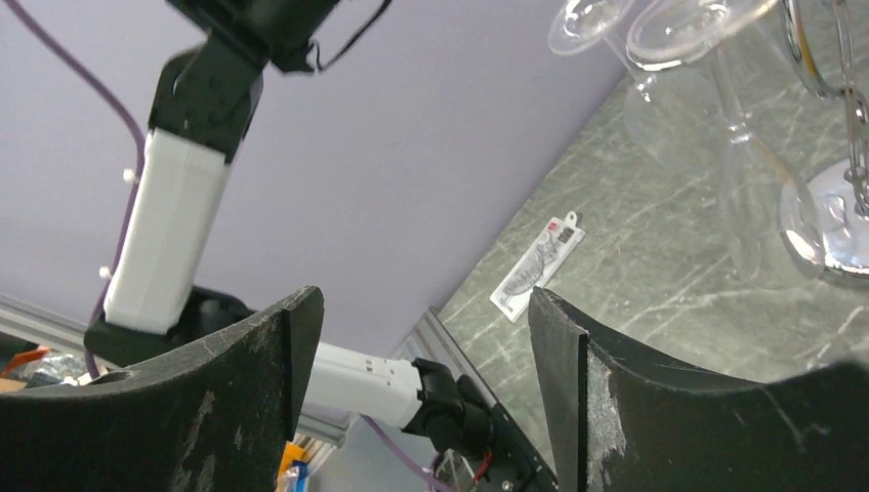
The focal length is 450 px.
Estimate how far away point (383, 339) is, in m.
0.840
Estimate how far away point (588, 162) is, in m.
0.755
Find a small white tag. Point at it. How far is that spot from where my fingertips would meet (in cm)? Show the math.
Where the fingertips would meet: pixel (425, 299), depth ≈ 14.9 cm
Small white tag: pixel (560, 238), depth ≈ 70.2 cm
Forward = object depth − fingertip depth = 70.2 − 14.9 = 55.3 cm
Right of the fingertips ≈ 19.1 cm
Down from the fingertips ≈ -2.8 cm
Total distance = √(forward² + right² + down²) = √(55.3² + 19.1² + (-2.8)²) = 58.6 cm
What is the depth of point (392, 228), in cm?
76.9
